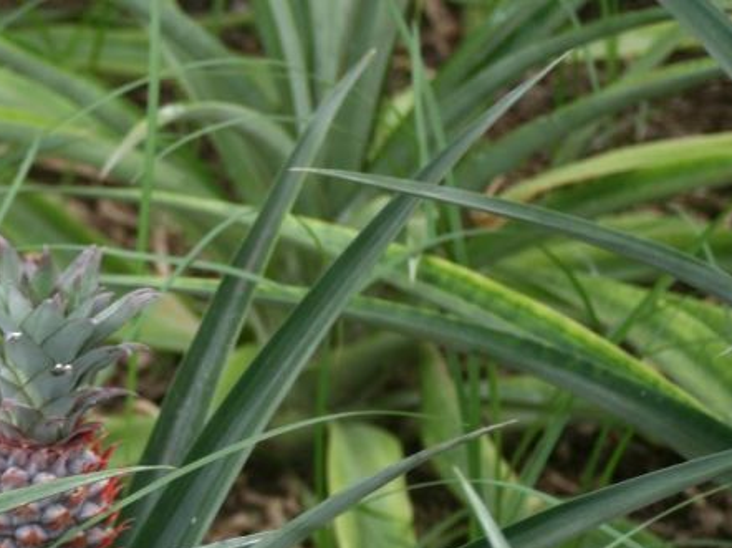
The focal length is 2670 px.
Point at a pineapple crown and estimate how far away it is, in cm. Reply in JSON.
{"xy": [42, 343], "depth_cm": 121.3}
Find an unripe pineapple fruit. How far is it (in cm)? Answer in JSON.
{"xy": [32, 436], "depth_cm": 123.6}
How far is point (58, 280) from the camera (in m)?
1.220
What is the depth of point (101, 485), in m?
1.241
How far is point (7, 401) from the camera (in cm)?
122.6
